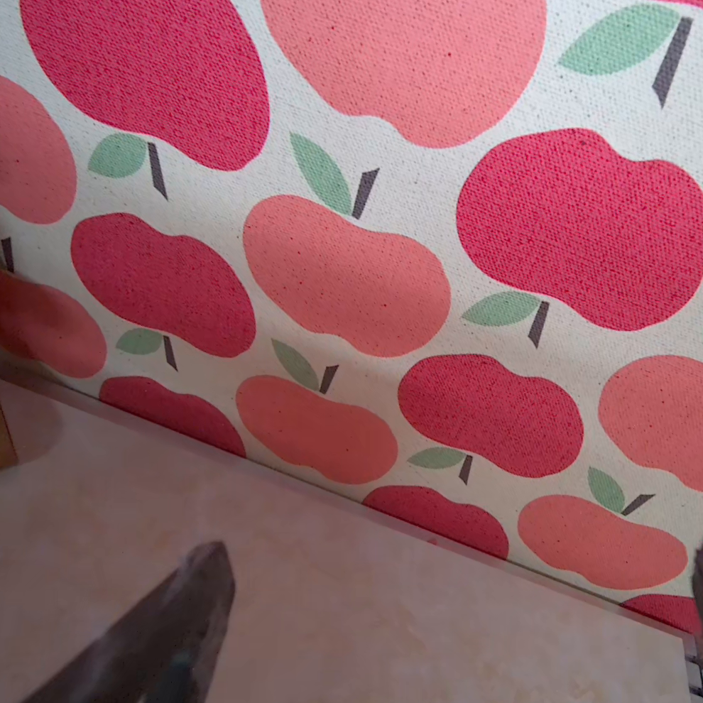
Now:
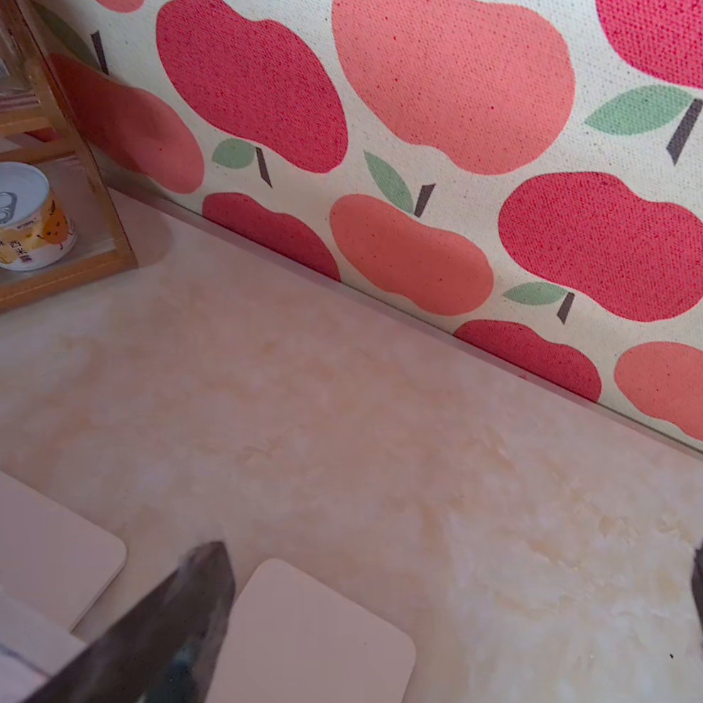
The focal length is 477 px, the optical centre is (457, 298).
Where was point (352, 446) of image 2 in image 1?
[250, 646]
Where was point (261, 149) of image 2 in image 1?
[169, 337]
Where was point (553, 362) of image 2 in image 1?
[461, 521]
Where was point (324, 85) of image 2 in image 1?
[234, 286]
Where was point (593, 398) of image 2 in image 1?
[503, 555]
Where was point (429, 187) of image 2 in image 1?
[333, 368]
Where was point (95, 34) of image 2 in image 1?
[6, 239]
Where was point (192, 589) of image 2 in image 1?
on the gripper
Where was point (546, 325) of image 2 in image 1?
[450, 487]
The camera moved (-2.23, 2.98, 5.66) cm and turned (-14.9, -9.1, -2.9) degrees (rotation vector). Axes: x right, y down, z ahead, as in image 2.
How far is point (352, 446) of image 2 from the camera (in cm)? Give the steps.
Match in image 1: (250, 646)
Lens distortion: small, but non-square pixels can throw off triangulation
Estimated depth ≈ 47.0 cm
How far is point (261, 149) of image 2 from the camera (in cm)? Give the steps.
Match in image 1: (169, 337)
Lens distortion: small, but non-square pixels can throw off triangulation
Estimated depth ≈ 48.7 cm
